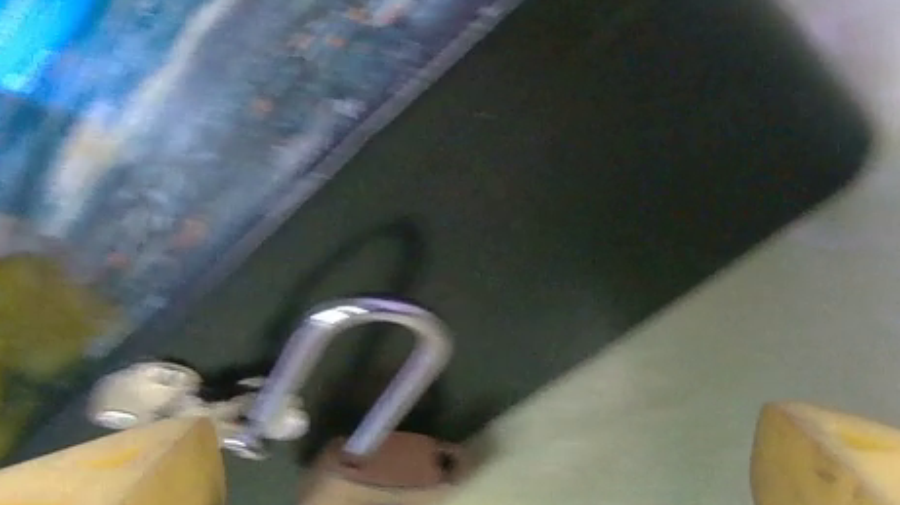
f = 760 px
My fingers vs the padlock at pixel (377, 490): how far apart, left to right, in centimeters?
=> 2.1 centimeters to the left, roughly.
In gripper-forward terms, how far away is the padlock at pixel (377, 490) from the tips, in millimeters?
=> 40 millimeters from the fingertips.
